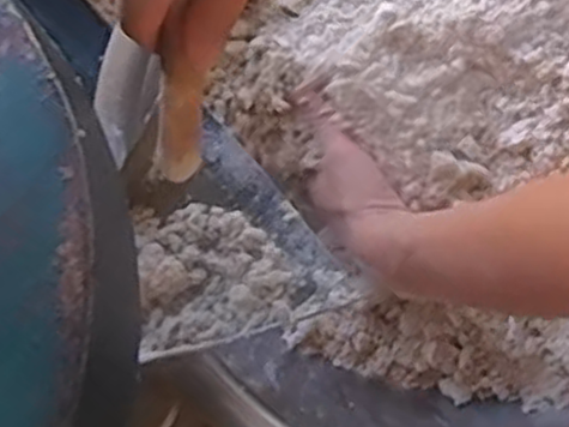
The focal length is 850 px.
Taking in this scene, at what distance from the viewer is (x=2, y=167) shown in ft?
0.781

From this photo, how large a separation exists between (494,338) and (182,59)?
0.307m

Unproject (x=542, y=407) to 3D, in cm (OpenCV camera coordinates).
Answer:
(17.8, 13.3, 57.2)

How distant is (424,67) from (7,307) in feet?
1.332

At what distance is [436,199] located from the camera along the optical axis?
0.578 meters

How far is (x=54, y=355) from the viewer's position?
22.4cm

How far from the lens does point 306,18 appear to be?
60.5 cm

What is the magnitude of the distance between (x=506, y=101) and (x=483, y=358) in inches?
7.25

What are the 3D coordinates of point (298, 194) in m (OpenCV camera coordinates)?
(0.014, -0.015, 0.664)

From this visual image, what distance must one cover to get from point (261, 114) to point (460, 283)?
0.224 m

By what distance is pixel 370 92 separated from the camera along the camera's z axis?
575 millimetres

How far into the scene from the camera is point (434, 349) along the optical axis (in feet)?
2.009

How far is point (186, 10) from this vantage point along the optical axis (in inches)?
16.00

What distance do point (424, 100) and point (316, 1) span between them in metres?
0.111

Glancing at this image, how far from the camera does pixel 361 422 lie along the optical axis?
570 millimetres

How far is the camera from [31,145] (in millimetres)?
239

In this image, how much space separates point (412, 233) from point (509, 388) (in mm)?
157

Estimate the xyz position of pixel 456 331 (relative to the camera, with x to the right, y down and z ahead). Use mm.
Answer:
(127, 86, 611)
